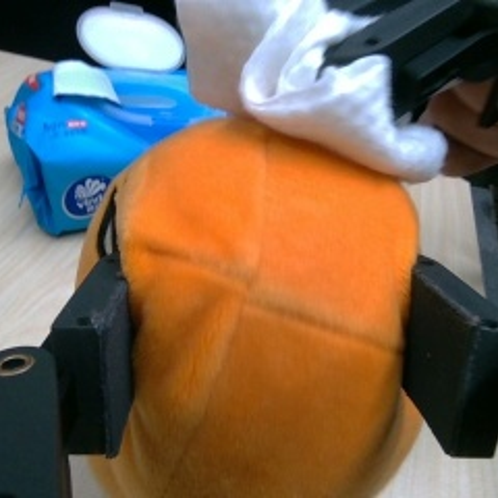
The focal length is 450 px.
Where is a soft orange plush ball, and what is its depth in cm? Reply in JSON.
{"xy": [262, 312], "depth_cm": 7.9}
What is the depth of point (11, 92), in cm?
45.2
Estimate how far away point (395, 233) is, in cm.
9.0
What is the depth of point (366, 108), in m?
0.095
